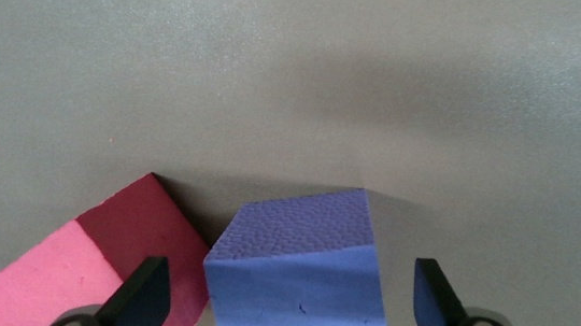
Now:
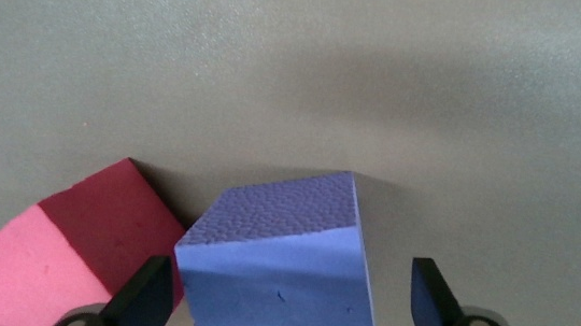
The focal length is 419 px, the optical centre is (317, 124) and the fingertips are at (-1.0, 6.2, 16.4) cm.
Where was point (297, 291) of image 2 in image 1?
[317, 304]
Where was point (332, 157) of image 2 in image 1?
[346, 172]
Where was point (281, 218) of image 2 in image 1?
[301, 235]
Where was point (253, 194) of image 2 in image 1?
[271, 209]
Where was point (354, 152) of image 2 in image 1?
[366, 167]
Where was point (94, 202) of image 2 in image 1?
[122, 217]
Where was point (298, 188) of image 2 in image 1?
[315, 205]
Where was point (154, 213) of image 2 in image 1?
[178, 227]
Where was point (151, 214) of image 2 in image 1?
[175, 228]
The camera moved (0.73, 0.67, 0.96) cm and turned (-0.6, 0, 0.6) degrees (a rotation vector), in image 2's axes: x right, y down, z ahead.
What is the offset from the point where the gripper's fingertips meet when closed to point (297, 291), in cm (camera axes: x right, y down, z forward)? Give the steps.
Match in image 1: (317, 304)
Lens distortion: small
With the camera's turn undone = (317, 304) rotated by (0.6, 0, -0.6) degrees = (319, 299)
Shift in x = 319 - 297 = 22 px
Pixels from centre = 319 - 317 = 2 px
Depth = (focal length * move right - pixels from centre * move ahead) / shift = (419 * 0.73 - 2 * 0.96) / 22 = (305.87 - 1.92) / 22 = 303.95 / 22 = 13.8 cm
Right of the camera = (x - centre x) * depth / focal length = (297 - 317) * 13.8 / 419 = -0.7 cm
Down from the camera = (y - centre y) * depth / focal length = (291 - 124) * 13.8 / 419 = 5.5 cm
Offset = (right, down, depth) - fingertips = (-0.7, 5.5, 13.8) - (-1.0, 6.2, 16.4) = (0.3, -0.7, -2.6) cm
Is that point where the fingertips would close? maybe
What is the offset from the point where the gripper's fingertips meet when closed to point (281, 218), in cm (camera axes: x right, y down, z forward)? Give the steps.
Match in image 1: (301, 235)
Lens distortion: small
With the camera's turn undone = (301, 235) rotated by (0.6, 0, -0.6) degrees = (302, 230)
Shift in x = 302 - 281 = 21 px
Pixels from centre = 302 - 317 = -15 px
Depth = (focal length * move right - pixels from centre * move ahead) / shift = (419 * 0.73 - (-15) * 0.96) / 21 = (305.87 - (-14.4)) / 21 = 320.27 / 21 = 15.3 cm
Right of the camera = (x - centre x) * depth / focal length = (281 - 317) * 15.3 / 419 = -1.3 cm
Down from the camera = (y - centre y) * depth / focal length = (218 - 124) * 15.3 / 419 = 3.4 cm
Offset = (right, down, depth) - fingertips = (-1.3, 3.4, 15.3) - (-1.0, 6.2, 16.4) = (-0.3, -2.8, -1.1) cm
Is that point where the fingertips would close? no
